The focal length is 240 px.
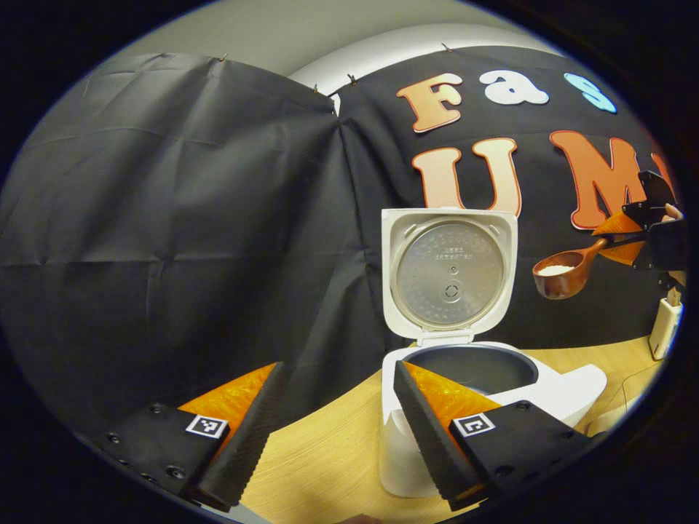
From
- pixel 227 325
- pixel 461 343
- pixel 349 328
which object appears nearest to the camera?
pixel 461 343

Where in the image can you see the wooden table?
(322,458)

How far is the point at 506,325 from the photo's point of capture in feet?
1.823

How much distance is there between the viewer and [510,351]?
0.946 ft

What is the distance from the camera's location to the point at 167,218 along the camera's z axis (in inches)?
17.27

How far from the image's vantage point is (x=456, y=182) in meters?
0.611

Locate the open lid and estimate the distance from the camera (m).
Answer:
[449,273], 0.370 m

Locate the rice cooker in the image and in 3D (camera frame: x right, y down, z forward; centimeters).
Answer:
[494,370], at (25.5, 20.9, 30.5)

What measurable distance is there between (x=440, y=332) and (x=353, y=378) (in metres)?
0.524

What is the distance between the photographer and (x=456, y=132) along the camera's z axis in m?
0.579

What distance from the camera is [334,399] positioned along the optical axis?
2.321 feet

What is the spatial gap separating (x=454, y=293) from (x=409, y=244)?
0.422 feet

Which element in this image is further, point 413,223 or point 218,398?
point 413,223

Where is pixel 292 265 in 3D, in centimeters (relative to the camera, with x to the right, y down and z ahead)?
(-17.5, 1.1, 69.7)

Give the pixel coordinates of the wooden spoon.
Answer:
[564, 271]

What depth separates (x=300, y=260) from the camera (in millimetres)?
721

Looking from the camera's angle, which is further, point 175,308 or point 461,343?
point 175,308

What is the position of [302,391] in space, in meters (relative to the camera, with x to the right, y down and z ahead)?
(-0.148, 0.489, 0.649)

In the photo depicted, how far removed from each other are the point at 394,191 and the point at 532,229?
1.712 ft

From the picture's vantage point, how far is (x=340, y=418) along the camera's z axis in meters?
0.331

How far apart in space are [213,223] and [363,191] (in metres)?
0.580
